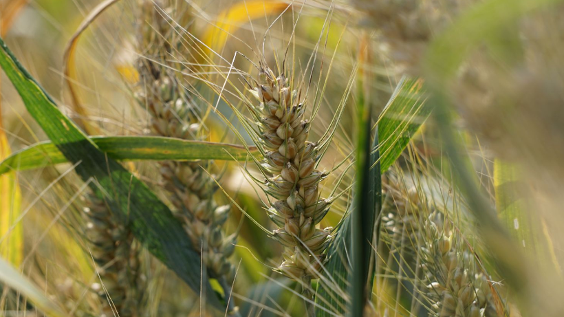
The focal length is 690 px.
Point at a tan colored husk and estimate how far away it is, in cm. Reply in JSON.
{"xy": [290, 177], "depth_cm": 26.1}
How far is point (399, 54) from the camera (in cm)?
22.2
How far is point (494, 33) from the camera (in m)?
0.18
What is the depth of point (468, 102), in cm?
18.7
